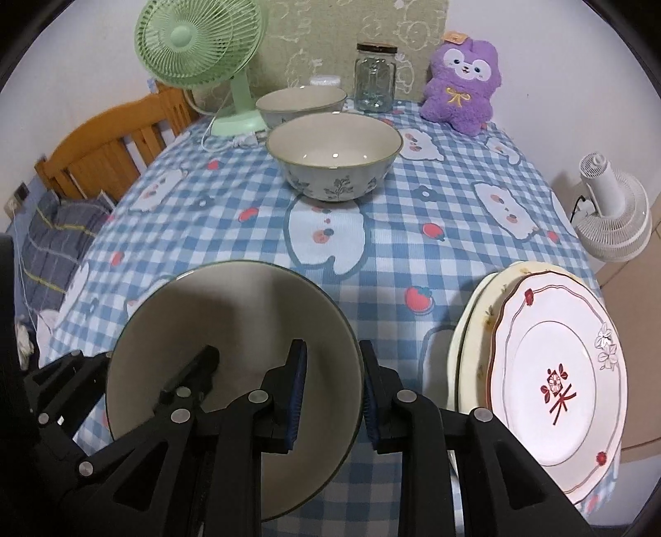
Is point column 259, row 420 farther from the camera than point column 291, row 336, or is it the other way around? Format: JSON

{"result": "point column 291, row 336"}

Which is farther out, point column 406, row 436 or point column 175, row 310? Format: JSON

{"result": "point column 175, row 310"}

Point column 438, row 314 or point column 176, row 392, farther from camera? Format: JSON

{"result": "point column 438, row 314"}

